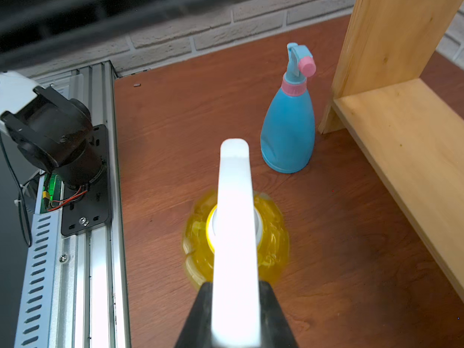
Prompt: Check whether the width of the slim light-blue spray bottle is under 13 centimetres.
Response: yes

Prompt: i need the depth for the slim light-blue spray bottle
Tell me briefly.
Response: Approximately 34.4 centimetres.

